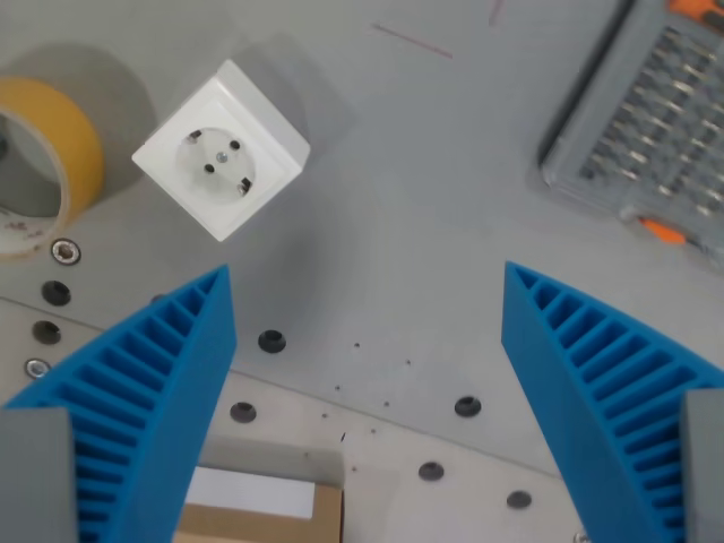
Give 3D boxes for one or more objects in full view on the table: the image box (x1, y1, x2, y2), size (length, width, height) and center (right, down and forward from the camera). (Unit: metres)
white power socket: [132, 60, 310, 241]; [0.063, 0.061, 0.050]; [-0.070, -0.065, 0.363] m

